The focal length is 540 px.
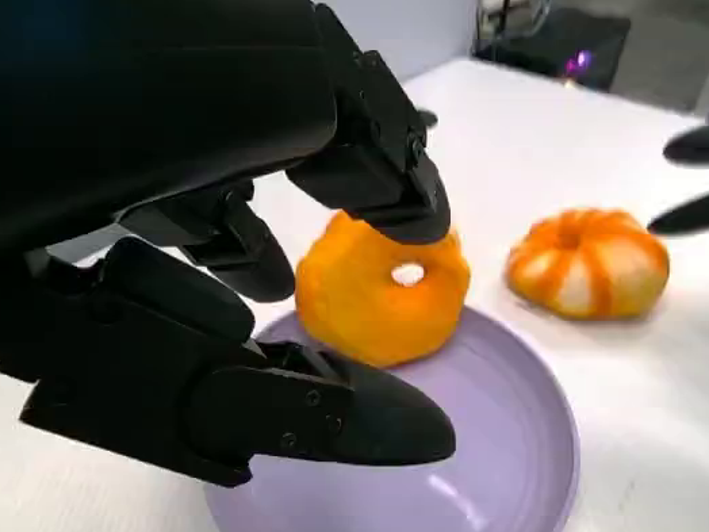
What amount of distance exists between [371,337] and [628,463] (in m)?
0.16

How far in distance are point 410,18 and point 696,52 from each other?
251.9cm

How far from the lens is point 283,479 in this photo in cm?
28.7

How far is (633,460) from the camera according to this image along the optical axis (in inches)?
11.45

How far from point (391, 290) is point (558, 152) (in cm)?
31.0

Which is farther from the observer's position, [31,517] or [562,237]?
[562,237]

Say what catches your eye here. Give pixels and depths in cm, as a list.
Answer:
- plate [486, 496]: 27.5 cm

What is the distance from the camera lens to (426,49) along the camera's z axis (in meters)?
0.69

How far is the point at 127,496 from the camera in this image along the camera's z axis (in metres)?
0.29

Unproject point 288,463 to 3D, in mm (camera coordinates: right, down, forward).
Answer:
(-37, 111, 294)

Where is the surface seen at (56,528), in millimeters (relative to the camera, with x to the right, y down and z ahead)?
(-159, 140, 274)

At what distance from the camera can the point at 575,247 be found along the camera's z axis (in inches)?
15.05

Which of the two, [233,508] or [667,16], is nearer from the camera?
[233,508]

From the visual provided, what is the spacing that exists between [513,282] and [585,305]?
0.172ft

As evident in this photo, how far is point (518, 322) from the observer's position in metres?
0.37

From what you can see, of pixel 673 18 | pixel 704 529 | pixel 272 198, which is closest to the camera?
pixel 704 529

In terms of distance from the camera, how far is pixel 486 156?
541 millimetres

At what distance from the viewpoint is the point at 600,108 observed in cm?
60.5
